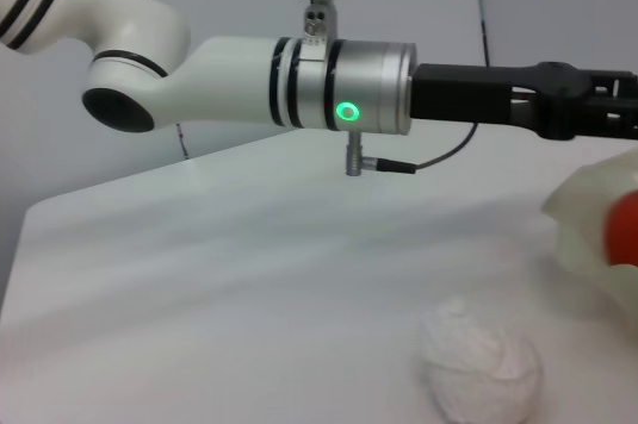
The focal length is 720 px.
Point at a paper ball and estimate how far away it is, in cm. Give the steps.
Location: (481, 366)
Endpoints: (422, 362), (539, 362)
Size in the image = 539 - 422 = 117 px
Physical size ≈ 5.9 cm
Depth = focal length * physical size / size in the image = 720 * 5.9 / 117 = 36.3 cm
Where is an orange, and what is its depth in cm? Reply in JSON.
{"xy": [631, 228], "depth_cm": 42.2}
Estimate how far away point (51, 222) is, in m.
0.760
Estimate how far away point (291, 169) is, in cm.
76.5
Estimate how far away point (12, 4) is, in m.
0.473
